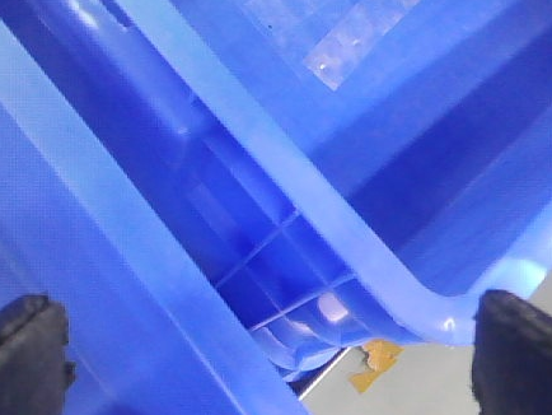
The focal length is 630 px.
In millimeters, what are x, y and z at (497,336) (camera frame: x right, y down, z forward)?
(37, 22, 107)

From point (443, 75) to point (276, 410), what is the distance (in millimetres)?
345

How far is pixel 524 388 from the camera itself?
99 millimetres

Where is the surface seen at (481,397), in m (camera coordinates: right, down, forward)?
(0.037, 0.034, 0.116)

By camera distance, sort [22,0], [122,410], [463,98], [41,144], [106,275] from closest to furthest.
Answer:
1. [41,144]
2. [106,275]
3. [22,0]
4. [122,410]
5. [463,98]

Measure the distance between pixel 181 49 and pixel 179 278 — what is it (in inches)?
2.94

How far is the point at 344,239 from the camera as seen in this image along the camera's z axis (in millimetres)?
196

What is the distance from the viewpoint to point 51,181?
18.2 cm

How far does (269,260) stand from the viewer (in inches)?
9.66

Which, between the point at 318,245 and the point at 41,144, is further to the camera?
the point at 318,245

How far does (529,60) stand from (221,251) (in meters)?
0.34

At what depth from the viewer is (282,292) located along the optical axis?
256 millimetres

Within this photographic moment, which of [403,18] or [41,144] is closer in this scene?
[41,144]

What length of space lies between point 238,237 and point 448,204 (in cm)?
21.2

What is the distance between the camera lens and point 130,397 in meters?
0.28

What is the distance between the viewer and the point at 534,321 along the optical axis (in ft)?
0.33

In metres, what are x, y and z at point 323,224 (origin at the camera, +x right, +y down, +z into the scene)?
(0.015, 0.005, 0.196)

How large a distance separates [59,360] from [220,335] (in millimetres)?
66

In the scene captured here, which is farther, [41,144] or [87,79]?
[87,79]

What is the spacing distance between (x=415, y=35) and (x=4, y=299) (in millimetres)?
330

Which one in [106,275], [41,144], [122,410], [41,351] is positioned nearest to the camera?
[41,351]

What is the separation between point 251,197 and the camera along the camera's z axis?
0.22 metres

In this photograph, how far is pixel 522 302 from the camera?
4.30 inches
